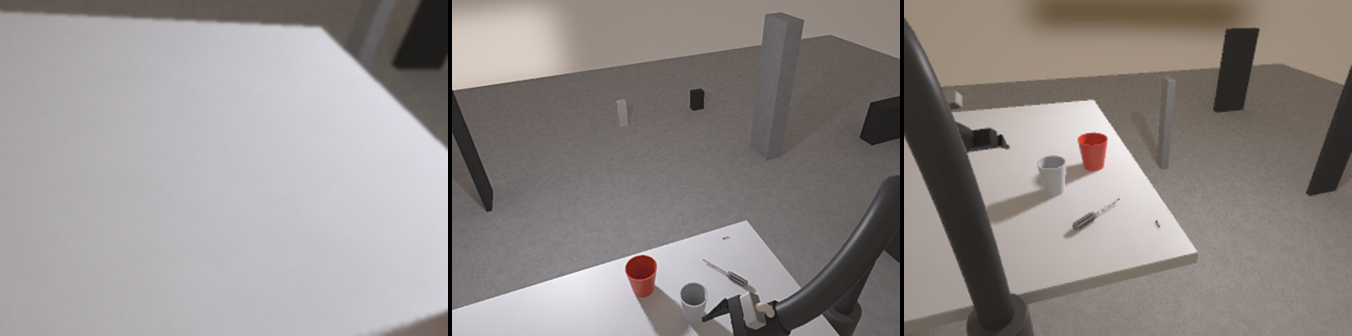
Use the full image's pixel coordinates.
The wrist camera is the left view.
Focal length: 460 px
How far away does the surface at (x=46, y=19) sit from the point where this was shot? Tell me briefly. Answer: The camera sees the surface at (x=46, y=19) at a depth of 618 mm.
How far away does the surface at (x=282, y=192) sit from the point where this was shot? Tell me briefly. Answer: The camera sees the surface at (x=282, y=192) at a depth of 416 mm.
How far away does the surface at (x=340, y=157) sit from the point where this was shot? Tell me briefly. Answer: The camera sees the surface at (x=340, y=157) at a depth of 481 mm.
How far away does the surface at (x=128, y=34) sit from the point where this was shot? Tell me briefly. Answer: The camera sees the surface at (x=128, y=34) at a depth of 626 mm.
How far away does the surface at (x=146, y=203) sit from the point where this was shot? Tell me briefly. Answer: The camera sees the surface at (x=146, y=203) at a depth of 372 mm.
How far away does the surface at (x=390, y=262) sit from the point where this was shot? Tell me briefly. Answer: The camera sees the surface at (x=390, y=262) at a depth of 368 mm.
